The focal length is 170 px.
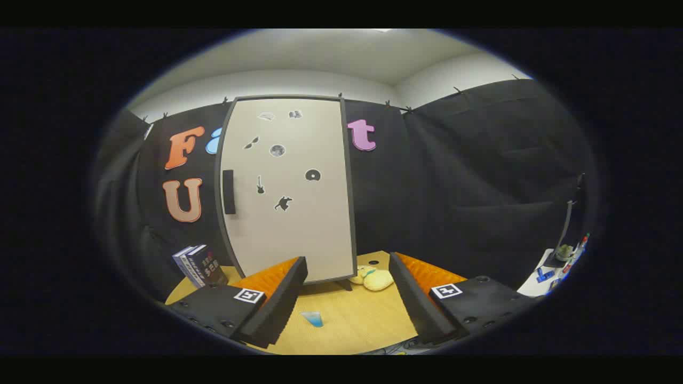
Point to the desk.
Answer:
[352, 319]

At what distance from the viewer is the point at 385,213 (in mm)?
1276

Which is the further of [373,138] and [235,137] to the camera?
[373,138]

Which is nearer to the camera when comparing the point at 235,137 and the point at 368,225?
the point at 235,137

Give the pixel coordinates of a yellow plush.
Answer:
[373,278]

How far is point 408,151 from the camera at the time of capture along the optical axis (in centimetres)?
131.8

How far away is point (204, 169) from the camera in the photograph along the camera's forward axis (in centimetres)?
81.7

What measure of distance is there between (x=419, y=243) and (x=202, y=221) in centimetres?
155.8

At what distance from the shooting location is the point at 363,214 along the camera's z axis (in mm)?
1214

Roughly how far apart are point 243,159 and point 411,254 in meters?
1.329

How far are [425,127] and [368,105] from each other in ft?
1.656

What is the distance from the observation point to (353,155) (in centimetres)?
118.2

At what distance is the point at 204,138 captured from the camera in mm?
802

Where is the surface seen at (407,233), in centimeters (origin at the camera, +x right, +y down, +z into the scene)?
(47.8, 30.7, 128.1)

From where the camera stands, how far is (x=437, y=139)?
1105 millimetres

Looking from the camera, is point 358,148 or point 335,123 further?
point 358,148

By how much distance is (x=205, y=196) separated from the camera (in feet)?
2.719

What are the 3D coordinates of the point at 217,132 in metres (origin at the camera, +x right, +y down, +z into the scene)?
(-0.844, -0.505, 0.833)

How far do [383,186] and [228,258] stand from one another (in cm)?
122.8
